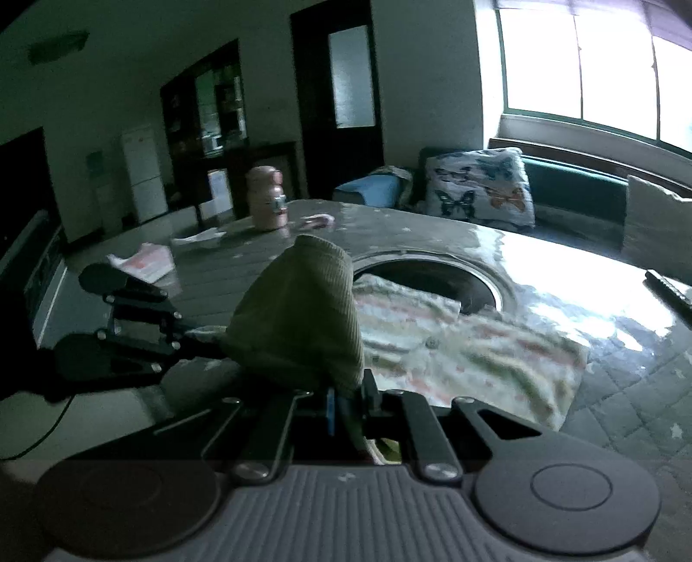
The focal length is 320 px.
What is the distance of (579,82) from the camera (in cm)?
161.7

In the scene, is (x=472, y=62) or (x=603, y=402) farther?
(x=472, y=62)

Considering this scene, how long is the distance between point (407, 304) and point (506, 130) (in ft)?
8.284

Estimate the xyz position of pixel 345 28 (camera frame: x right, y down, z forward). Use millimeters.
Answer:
(-15, -2480, 2164)

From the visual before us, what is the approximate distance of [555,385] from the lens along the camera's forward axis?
26.3 centimetres

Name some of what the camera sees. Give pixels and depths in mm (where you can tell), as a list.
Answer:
- pink bottle (267, 199): 709 mm
- table (640, 389)
- striped garment (467, 346): 336 mm

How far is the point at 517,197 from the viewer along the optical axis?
59.60 inches

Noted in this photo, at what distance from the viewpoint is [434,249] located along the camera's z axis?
1.907 ft

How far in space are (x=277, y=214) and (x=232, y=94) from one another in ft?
11.523

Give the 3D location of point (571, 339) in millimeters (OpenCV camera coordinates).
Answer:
(278, 50, 327)

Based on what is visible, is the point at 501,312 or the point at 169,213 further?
the point at 169,213

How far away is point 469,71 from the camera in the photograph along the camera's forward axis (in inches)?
63.52

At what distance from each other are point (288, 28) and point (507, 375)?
3.344 meters

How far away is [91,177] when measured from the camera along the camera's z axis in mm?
3416

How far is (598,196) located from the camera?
1341 mm

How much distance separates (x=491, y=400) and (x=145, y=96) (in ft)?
18.413

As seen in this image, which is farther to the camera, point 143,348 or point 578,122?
point 578,122

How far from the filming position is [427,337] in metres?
0.360
